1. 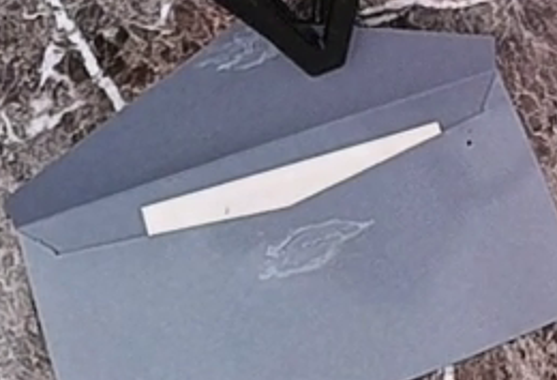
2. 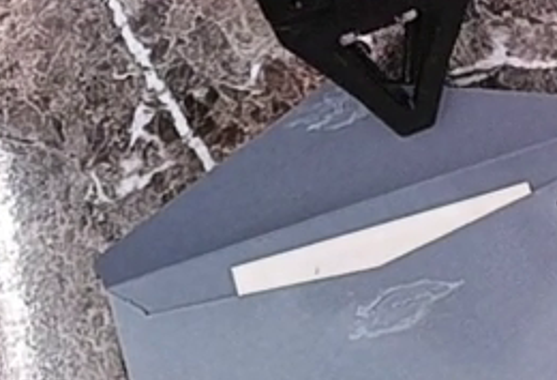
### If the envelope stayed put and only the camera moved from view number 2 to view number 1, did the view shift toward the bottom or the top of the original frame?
the bottom

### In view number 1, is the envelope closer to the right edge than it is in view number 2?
no

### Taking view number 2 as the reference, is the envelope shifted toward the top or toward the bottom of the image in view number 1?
toward the top

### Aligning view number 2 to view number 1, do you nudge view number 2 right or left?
left

